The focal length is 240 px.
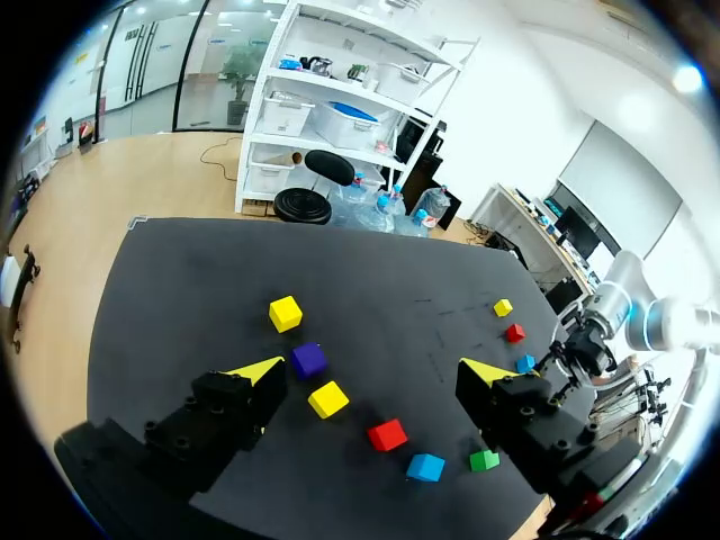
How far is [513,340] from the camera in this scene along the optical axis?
0.450 m

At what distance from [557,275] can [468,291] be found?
2.942m

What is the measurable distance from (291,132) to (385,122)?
87.6 centimetres

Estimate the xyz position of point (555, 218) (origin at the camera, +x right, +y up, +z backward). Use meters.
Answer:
(2.555, 0.778, -2.491)

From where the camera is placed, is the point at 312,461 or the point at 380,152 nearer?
the point at 312,461

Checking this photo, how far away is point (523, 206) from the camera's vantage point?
230.9 cm

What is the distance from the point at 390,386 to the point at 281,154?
5.295 ft

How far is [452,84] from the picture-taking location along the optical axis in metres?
1.120

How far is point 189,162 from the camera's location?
162.0cm

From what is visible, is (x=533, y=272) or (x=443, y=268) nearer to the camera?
(x=443, y=268)

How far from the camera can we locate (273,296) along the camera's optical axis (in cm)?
31.1

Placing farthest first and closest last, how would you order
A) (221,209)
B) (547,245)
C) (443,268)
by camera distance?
(547,245) > (221,209) > (443,268)

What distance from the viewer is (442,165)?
7.600 ft

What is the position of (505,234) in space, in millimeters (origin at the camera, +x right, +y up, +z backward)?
(2050, 615, -3163)

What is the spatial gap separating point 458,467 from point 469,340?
237 millimetres

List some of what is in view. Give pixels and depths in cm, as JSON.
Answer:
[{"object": "red cube", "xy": [514, 333], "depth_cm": 44.4}]

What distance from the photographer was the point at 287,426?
20.5cm

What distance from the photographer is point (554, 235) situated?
207.3 cm
